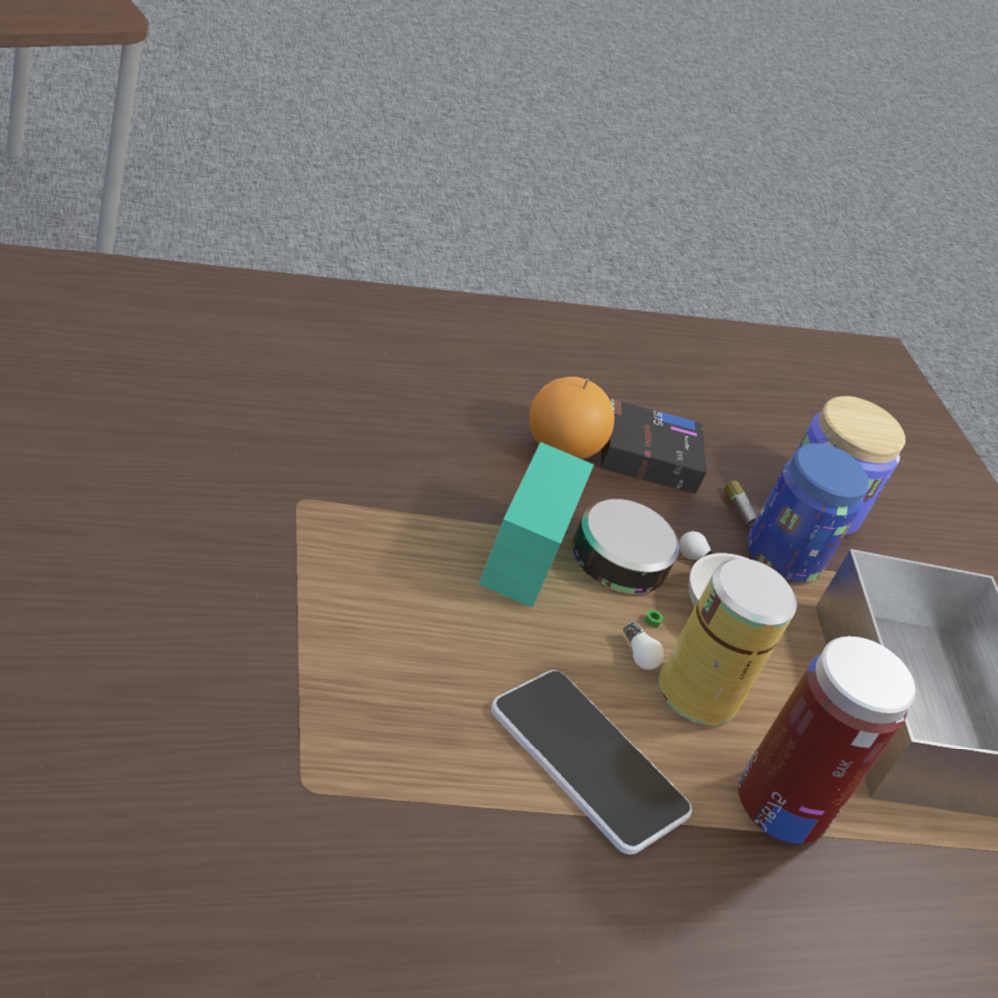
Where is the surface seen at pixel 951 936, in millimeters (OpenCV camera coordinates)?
(321, 310, 1062)

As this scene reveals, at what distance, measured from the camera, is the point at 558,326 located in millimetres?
1507

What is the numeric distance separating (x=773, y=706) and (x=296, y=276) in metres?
0.614

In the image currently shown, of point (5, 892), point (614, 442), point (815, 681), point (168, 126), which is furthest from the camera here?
point (168, 126)

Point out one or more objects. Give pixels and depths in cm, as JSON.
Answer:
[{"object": "battery", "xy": [741, 503], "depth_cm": 135.2}, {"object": "can", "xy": [625, 546], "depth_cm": 122.3}]

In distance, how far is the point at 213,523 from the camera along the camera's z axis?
1.158 meters

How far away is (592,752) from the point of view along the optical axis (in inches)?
42.58

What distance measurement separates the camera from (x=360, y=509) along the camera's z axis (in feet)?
3.996

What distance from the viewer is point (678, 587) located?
1.259m

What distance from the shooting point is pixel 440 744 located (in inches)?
41.66

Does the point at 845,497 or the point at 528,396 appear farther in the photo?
the point at 528,396

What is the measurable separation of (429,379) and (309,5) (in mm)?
2463

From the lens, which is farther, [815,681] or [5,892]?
[815,681]

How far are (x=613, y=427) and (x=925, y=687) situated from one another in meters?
0.353

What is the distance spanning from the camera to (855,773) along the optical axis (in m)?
1.028

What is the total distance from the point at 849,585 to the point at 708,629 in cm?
19.9

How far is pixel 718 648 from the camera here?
1.094 meters

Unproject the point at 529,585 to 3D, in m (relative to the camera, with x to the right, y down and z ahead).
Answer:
(0.024, 0.068, 1.178)
